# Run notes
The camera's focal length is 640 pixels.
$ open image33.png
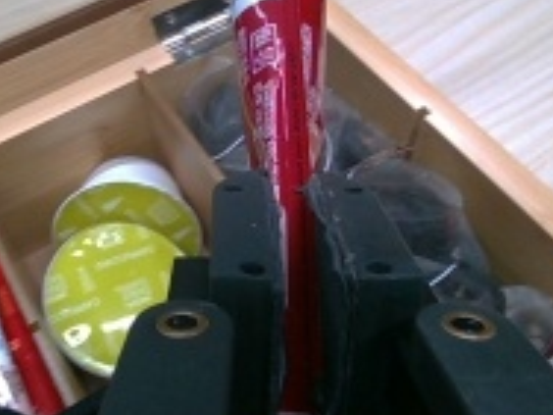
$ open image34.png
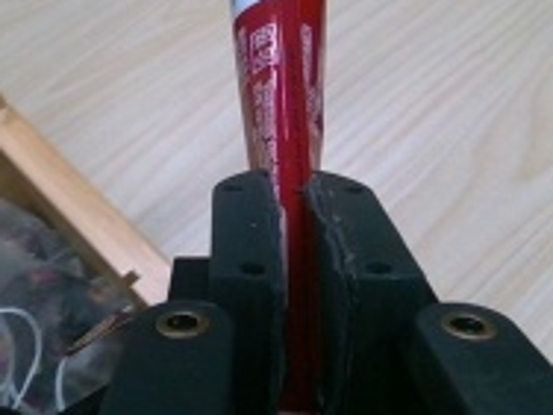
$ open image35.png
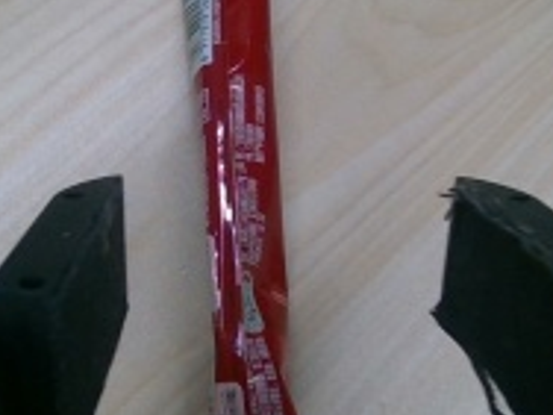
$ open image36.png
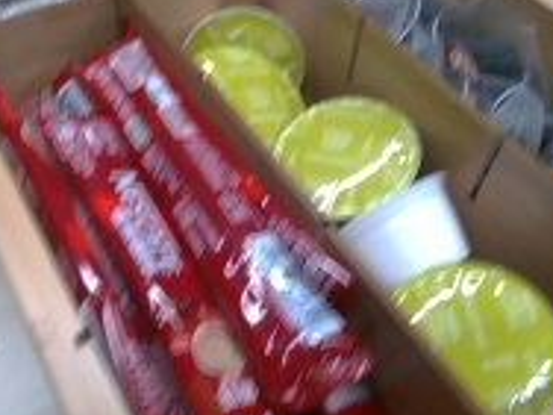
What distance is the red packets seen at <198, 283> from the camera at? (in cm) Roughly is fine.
17 cm
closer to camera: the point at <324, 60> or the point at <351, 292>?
the point at <351, 292>
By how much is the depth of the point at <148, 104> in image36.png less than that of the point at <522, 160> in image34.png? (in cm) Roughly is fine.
8 cm
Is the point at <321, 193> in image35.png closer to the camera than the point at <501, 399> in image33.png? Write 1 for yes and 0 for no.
0
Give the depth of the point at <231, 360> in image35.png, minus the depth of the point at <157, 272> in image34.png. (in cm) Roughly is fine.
-5 cm
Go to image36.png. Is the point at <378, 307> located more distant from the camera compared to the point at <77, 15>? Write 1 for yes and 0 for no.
0
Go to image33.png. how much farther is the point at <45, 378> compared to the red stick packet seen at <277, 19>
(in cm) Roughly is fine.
6 cm
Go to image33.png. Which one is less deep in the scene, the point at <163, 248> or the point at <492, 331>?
the point at <492, 331>
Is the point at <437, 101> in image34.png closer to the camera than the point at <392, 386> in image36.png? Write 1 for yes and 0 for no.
0
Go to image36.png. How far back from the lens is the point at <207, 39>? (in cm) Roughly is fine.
26 cm
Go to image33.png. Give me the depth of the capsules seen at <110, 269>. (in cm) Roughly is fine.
21 cm
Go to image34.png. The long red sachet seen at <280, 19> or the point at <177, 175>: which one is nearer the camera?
the long red sachet seen at <280, 19>
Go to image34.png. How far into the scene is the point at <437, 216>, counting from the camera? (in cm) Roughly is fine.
27 cm
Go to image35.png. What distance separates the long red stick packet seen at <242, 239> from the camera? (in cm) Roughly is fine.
14 cm
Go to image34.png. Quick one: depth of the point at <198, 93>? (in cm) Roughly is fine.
31 cm
